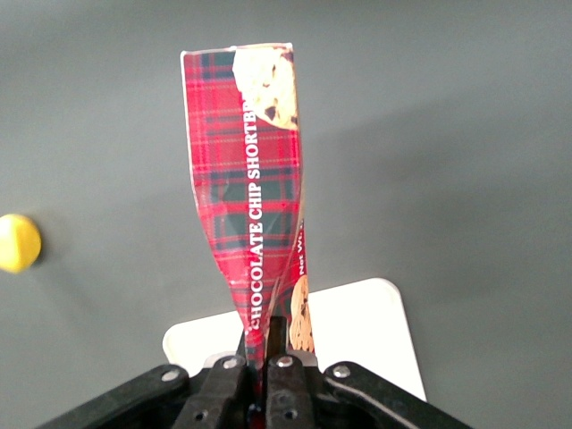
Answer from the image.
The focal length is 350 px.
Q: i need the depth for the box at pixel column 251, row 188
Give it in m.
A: 0.127m.
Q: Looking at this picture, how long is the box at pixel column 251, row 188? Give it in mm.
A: 112mm.
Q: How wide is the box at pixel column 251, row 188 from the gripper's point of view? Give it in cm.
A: 3.9cm.
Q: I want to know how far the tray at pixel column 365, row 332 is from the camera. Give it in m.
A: 0.515m.
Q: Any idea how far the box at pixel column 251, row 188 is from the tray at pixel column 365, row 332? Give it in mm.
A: 446mm.
